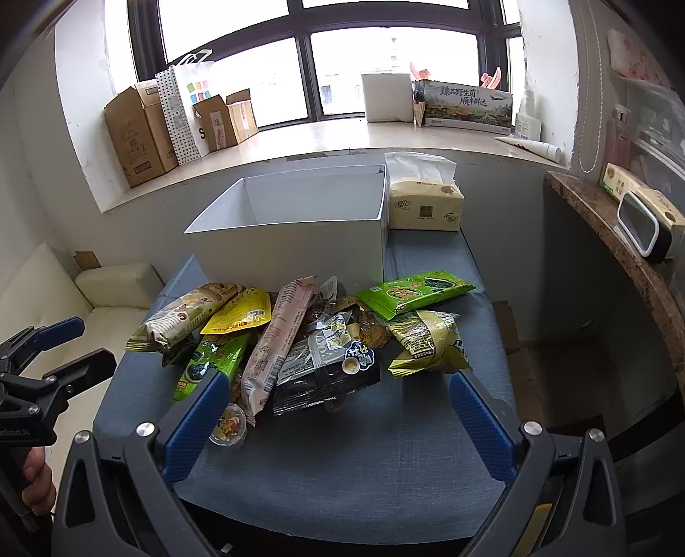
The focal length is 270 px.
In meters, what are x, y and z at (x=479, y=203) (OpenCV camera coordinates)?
(0.324, -0.181, 0.549)

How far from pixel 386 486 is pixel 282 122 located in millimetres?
1201

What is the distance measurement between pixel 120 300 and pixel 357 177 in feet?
3.481

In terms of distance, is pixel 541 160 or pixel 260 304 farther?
pixel 541 160

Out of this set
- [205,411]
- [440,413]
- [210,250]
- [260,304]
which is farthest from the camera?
[210,250]

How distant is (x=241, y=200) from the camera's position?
0.495 meters

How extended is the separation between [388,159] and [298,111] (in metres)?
0.752

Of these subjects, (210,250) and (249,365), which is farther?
(210,250)

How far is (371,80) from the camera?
2.228ft

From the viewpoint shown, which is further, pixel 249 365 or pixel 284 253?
pixel 284 253

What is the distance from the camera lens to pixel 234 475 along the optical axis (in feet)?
0.652

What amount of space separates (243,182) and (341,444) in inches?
19.42

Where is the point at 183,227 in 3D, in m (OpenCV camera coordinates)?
(-0.473, -0.162, 0.682)

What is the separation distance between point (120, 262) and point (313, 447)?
109.8 centimetres

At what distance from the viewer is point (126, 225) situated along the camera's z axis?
685 mm

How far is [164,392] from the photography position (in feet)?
0.902

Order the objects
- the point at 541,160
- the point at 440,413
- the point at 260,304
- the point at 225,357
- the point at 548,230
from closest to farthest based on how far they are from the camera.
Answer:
the point at 440,413 → the point at 225,357 → the point at 260,304 → the point at 541,160 → the point at 548,230

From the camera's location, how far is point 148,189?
0.647 metres

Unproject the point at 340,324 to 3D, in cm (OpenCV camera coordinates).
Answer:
(-0.2, 4.6, 26.5)

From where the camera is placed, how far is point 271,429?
0.239 meters

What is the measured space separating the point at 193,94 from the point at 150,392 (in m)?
0.982

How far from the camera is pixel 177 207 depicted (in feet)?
2.088

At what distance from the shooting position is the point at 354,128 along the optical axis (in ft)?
2.359
